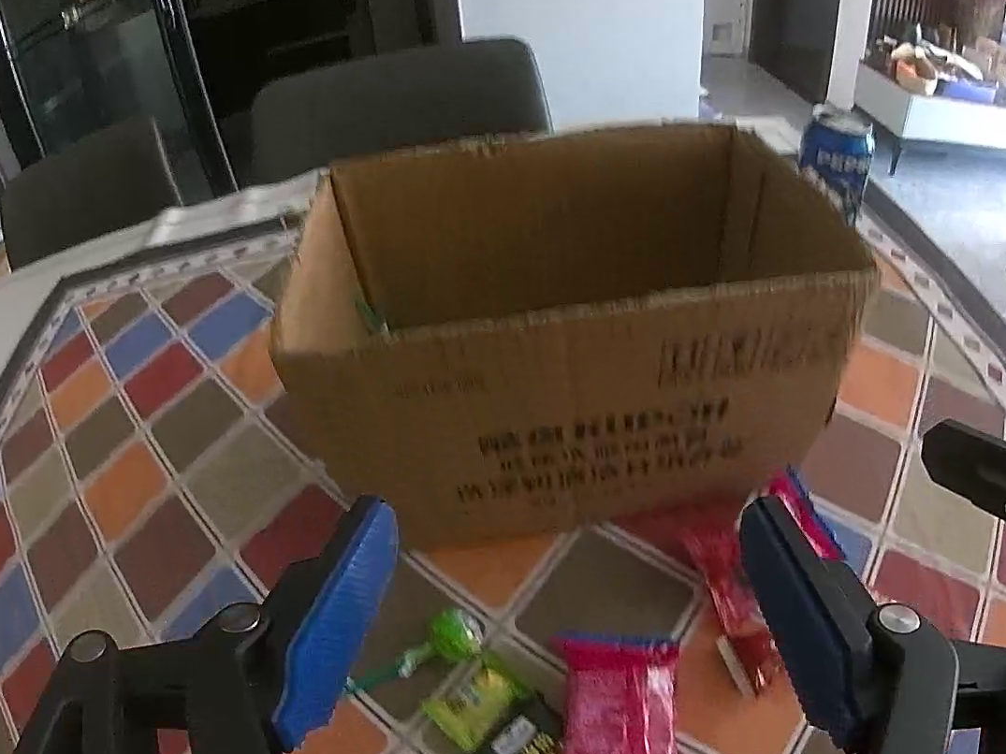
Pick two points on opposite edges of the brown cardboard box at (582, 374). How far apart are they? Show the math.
Actual size: about 19.5 cm
Edges: (552, 136), (601, 518)
Size in the image = sqrt((601 - 552)^2 + (518 - 136)^2) = 385 px
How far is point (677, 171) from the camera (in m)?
0.30
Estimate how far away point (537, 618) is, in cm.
25.3
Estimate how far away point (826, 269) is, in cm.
23.5
